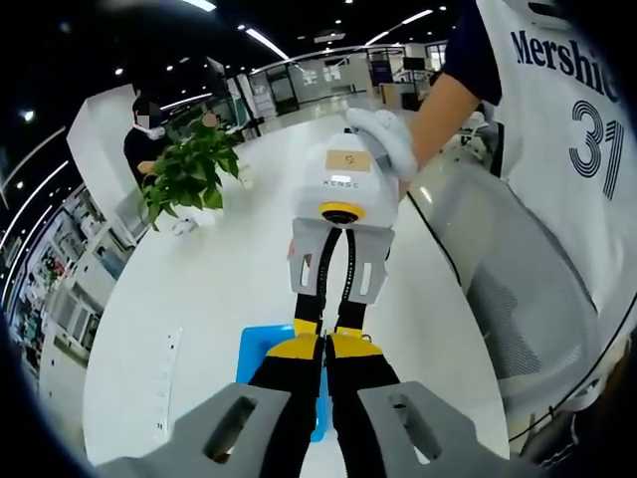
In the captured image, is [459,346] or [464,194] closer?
[459,346]

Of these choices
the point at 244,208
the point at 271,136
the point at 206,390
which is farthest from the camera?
the point at 271,136

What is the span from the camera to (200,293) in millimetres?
433

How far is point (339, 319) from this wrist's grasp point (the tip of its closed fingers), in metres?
0.046

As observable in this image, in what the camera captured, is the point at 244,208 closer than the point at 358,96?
Yes

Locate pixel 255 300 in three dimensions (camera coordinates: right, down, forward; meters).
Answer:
(-0.132, 0.120, 0.388)

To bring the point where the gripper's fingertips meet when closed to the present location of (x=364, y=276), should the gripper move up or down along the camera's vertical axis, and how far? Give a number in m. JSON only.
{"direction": "up", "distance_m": 0.029}

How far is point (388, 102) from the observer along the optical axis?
13.404 feet

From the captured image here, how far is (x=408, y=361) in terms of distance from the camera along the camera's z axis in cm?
24.1

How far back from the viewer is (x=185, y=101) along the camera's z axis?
381.4cm

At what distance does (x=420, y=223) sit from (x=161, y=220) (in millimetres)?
1137

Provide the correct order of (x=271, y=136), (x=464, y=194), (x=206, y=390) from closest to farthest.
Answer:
(x=206, y=390), (x=464, y=194), (x=271, y=136)

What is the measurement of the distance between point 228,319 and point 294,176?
0.547 meters

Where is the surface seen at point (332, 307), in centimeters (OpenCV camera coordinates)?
(1.8, 11.5, 34.2)

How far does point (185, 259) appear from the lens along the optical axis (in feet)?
1.804

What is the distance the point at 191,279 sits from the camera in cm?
47.7

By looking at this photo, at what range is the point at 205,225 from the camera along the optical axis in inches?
26.06

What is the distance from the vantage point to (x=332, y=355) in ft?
0.300

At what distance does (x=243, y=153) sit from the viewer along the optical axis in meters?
1.246

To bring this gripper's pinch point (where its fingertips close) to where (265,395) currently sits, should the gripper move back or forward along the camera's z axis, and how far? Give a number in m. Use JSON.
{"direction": "back", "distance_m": 0.065}

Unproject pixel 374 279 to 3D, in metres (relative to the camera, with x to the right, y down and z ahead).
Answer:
(0.042, 0.032, 0.161)

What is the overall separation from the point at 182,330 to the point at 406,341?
17.76 inches

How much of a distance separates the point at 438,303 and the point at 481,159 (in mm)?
2369

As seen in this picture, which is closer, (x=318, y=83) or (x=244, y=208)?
(x=244, y=208)

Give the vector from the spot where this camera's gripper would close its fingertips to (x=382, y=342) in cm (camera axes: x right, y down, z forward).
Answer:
(8.6, 9.4, 16.0)

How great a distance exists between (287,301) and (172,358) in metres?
0.299

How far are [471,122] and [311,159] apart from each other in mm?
2279
